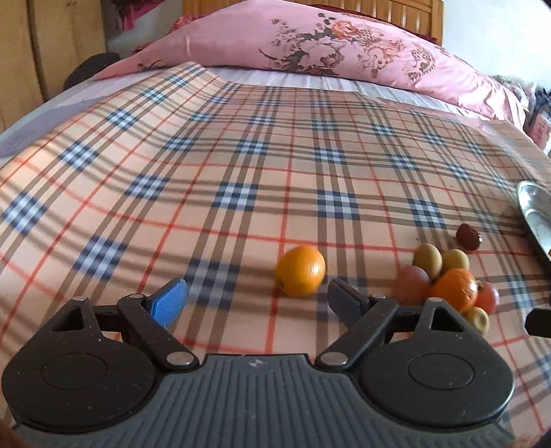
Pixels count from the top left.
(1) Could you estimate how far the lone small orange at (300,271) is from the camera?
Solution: 16.6 centimeters
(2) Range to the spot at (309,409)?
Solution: 4.5 centimeters
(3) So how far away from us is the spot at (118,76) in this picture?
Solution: 71.5 centimeters
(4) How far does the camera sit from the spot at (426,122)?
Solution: 41.4 centimeters
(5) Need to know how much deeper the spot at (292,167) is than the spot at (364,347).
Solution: 22.8 centimeters
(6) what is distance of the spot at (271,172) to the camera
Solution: 28.3 centimeters
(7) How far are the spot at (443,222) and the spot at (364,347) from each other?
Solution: 23.2 centimeters
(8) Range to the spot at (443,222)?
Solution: 23.7 centimeters
